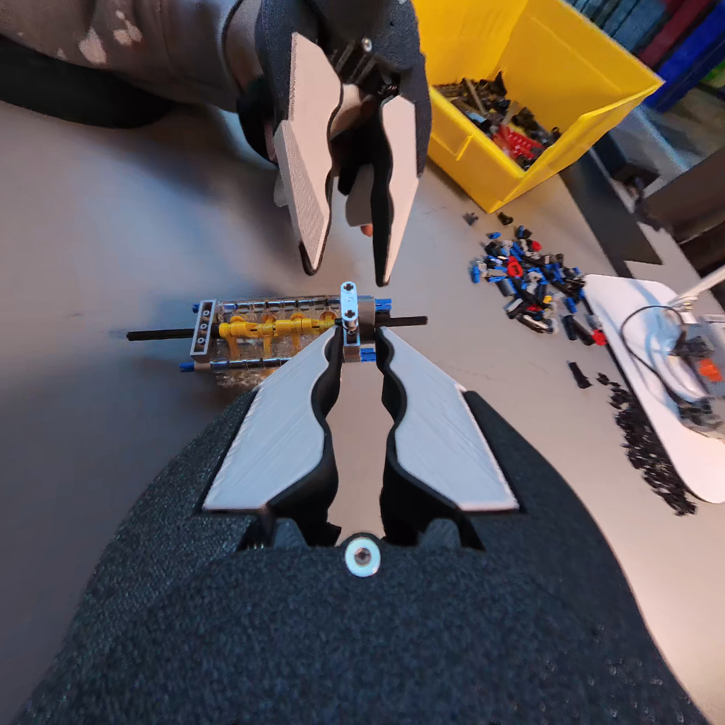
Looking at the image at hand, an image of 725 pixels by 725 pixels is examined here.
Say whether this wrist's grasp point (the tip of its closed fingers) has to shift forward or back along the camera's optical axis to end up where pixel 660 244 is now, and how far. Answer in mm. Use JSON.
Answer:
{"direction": "forward", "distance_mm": 269}

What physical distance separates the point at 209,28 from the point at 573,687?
0.308 metres

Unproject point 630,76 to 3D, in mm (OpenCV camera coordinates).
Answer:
(328, -352, 373)

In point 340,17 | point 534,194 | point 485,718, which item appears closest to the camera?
point 485,718

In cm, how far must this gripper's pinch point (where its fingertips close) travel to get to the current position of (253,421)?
8.1

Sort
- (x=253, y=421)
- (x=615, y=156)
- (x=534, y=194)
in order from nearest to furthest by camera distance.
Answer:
(x=253, y=421) → (x=534, y=194) → (x=615, y=156)

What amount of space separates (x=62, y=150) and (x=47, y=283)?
0.106 metres

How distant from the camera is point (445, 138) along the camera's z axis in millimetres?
295

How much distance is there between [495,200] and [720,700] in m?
0.386

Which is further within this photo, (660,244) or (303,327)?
(660,244)

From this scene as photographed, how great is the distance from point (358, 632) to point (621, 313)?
0.390 metres

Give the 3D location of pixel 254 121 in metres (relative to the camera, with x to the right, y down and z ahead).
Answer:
(-0.062, -0.137, 0.173)

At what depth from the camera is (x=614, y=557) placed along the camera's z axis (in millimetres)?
56

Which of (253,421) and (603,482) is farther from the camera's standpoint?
(603,482)

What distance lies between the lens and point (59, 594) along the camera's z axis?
11.7cm

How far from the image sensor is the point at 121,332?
0.164m

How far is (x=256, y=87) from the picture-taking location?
15.9 centimetres

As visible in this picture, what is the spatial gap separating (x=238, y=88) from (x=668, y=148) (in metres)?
4.648

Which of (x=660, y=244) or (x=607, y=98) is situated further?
(x=660, y=244)

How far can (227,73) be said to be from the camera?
0.196 m

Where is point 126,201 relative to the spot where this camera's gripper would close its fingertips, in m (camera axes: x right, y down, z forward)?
(-0.153, -0.090, 0.045)

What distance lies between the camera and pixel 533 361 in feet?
0.826

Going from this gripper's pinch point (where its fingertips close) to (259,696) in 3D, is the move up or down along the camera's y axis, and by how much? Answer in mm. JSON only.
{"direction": "down", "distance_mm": 56}

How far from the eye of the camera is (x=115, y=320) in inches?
6.51

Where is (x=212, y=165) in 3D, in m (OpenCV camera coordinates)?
(-0.115, -0.150, 0.232)

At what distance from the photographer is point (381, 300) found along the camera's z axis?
15.4 centimetres

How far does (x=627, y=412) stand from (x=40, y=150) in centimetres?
46.7
